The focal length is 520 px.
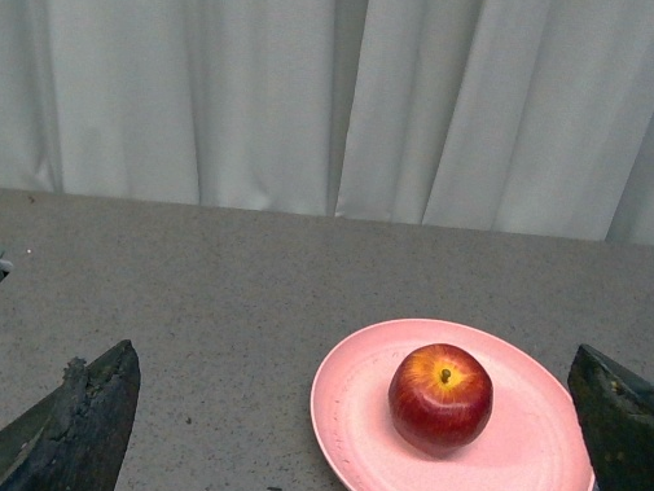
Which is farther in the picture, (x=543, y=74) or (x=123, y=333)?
(x=543, y=74)

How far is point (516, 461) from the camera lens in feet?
1.349

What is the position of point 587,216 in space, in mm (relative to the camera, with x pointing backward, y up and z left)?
(-747, 40, -367)

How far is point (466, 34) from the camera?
629mm

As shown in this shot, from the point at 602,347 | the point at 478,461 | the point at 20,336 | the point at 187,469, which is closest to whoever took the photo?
the point at 187,469

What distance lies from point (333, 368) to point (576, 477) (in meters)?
0.206

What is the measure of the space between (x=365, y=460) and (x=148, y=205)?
0.493m

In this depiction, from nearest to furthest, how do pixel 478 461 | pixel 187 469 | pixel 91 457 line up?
pixel 91 457 → pixel 187 469 → pixel 478 461

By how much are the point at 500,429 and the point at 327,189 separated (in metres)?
0.404

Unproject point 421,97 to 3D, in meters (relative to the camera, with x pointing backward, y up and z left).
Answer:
(-0.666, 0.186, -0.118)

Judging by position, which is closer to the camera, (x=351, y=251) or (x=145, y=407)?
(x=145, y=407)

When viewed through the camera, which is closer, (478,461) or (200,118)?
(478,461)

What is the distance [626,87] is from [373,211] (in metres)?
0.342

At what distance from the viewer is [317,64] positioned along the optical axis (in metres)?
0.634

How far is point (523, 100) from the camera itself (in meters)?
0.651

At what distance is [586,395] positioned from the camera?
3.72 inches

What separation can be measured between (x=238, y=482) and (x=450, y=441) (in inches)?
6.25

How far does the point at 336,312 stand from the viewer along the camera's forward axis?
56.1cm

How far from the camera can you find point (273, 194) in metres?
0.734

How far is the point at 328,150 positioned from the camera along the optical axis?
0.699m

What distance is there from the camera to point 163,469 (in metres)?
0.378

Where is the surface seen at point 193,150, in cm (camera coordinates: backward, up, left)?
(-70.6, 12.9, 18.3)

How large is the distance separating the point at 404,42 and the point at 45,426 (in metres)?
0.622
